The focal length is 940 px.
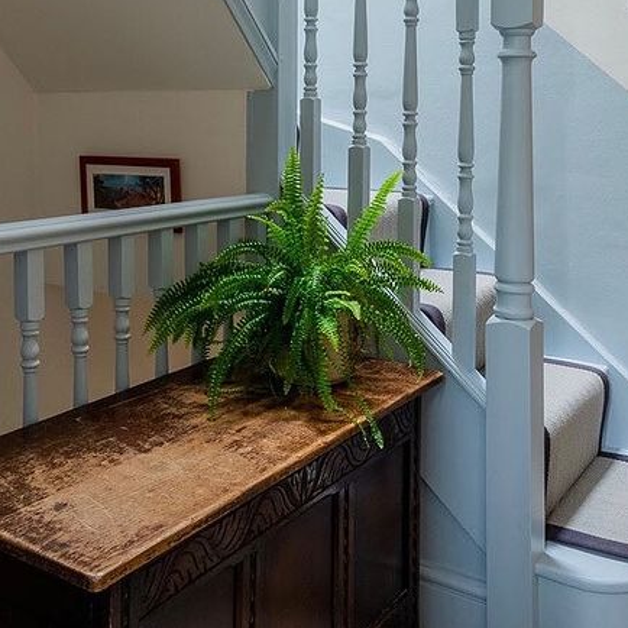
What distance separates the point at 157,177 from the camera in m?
2.56

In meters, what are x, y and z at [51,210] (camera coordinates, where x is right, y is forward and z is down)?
(-0.82, 2.83, -0.32)

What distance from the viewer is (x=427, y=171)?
2843mm

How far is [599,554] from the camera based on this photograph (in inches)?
84.1

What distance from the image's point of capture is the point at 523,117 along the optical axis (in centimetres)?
189

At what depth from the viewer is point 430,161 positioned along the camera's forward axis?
2.84m

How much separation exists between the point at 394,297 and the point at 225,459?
0.53m

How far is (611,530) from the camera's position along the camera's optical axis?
7.34 feet

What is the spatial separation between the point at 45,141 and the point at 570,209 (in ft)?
5.07

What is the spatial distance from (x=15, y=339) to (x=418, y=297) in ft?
4.14

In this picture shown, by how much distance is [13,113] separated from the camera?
2679 mm

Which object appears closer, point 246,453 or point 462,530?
point 246,453

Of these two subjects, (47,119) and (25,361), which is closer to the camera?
(25,361)

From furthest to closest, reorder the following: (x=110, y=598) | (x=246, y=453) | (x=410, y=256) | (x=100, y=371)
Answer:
(x=100, y=371)
(x=410, y=256)
(x=246, y=453)
(x=110, y=598)

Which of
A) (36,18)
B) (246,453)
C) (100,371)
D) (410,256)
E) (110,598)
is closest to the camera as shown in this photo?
(110,598)

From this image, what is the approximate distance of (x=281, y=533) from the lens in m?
1.59

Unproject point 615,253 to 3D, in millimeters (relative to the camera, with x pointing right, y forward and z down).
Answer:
(793, 2655, -178)

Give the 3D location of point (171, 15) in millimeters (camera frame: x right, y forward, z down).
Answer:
(-333, 2107, -703)

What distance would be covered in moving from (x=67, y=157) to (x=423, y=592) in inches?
60.6

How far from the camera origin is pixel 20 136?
272 centimetres

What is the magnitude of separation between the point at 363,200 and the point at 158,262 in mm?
474

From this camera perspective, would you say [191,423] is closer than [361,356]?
Yes

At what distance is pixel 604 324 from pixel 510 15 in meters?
1.13
